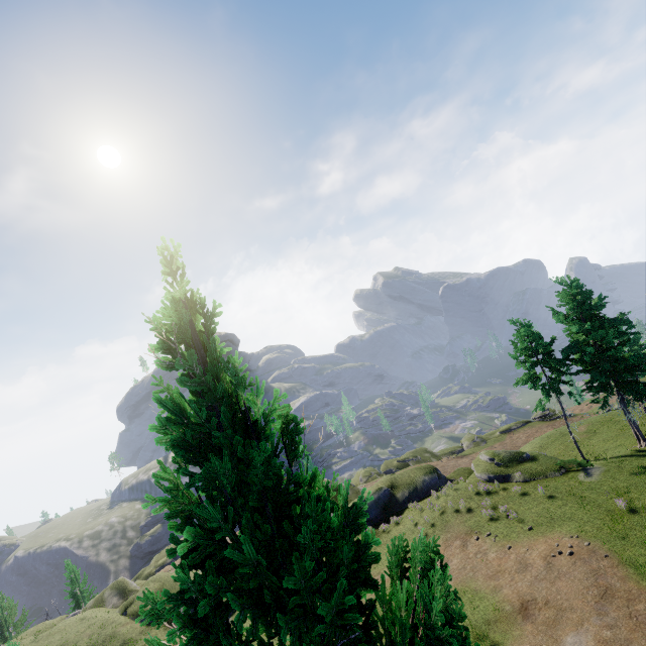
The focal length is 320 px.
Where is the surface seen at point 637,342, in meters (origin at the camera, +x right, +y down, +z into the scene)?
(37.11, 2.32, 38.12)

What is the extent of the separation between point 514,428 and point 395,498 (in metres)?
39.6

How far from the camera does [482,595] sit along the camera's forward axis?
59.4 ft

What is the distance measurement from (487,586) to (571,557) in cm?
484

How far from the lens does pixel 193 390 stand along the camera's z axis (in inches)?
102

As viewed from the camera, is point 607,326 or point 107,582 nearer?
point 607,326

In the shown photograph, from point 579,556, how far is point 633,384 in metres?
12.9

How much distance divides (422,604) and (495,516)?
86.7 feet

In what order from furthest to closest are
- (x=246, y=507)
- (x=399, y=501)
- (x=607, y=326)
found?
(x=399, y=501), (x=607, y=326), (x=246, y=507)

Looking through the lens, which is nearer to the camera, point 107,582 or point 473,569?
point 473,569

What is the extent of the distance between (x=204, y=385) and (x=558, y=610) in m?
21.8

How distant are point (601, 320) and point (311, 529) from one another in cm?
3053

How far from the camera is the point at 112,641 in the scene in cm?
2823

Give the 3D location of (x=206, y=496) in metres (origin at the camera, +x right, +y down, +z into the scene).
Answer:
(-0.80, 1.19, 2.23)

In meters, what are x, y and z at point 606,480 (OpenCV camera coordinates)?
(19.01, 10.61, 21.69)

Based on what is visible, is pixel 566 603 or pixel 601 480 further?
pixel 601 480

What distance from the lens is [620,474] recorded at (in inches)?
854

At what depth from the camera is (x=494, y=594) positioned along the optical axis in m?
17.8

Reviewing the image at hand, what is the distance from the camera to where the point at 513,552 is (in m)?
19.9

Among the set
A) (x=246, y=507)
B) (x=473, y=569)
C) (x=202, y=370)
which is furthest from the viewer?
(x=473, y=569)

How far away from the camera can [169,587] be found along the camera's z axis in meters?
32.1

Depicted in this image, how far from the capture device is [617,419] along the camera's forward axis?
31203 mm

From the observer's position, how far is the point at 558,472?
2419 cm
